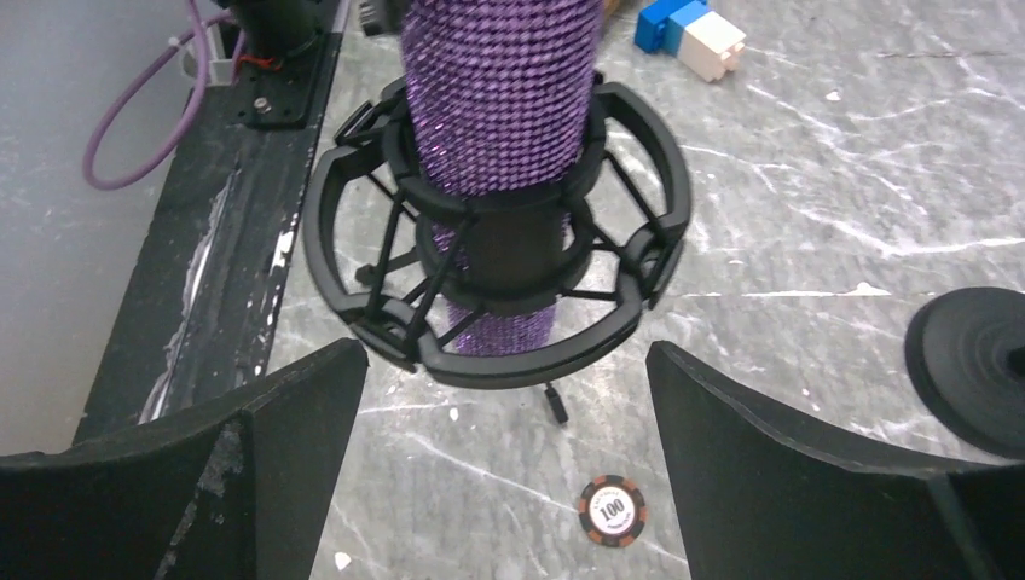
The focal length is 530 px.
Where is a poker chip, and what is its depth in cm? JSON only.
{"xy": [613, 510], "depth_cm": 31.1}
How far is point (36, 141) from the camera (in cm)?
45.7
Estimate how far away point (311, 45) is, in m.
0.47
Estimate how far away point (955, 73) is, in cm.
43.7
